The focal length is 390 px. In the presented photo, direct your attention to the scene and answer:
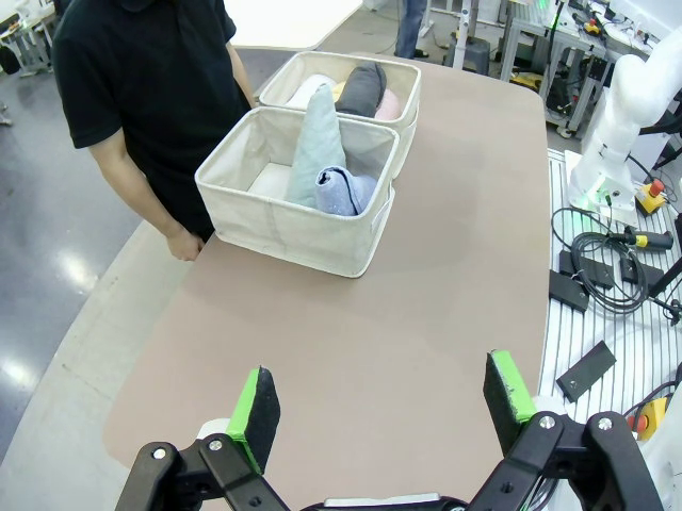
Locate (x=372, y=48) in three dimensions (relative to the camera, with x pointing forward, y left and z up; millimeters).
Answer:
(2990, -289, 1821)

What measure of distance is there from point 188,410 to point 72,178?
7.838ft

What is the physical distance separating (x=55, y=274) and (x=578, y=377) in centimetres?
225.5

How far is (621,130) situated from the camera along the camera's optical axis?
723mm

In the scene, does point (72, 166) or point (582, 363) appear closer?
point (582, 363)

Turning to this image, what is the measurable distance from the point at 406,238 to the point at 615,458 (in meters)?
0.60

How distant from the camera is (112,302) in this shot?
157.1 centimetres

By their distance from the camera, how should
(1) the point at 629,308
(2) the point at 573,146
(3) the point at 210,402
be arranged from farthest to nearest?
(2) the point at 573,146 > (1) the point at 629,308 > (3) the point at 210,402

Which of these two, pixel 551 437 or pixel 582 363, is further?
pixel 582 363

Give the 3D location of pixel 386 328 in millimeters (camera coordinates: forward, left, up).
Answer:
(567, -71, -103)

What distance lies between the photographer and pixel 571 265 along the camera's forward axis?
77.3 cm

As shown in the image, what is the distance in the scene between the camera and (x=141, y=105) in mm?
614

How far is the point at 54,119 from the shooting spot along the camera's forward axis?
2.62 metres

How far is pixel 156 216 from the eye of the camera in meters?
0.78

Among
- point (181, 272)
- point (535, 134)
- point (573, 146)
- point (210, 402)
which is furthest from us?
point (573, 146)

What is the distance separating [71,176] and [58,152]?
45.4 cm

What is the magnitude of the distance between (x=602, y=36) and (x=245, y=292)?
99.61 inches

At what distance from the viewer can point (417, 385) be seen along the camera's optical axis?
1.692 ft

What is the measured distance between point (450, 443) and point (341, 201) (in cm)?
37.8

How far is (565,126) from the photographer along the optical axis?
2165mm

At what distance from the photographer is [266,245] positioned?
0.62 metres

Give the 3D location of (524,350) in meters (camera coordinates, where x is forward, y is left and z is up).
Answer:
(0.537, -0.286, -0.141)

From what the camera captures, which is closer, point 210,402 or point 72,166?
point 210,402
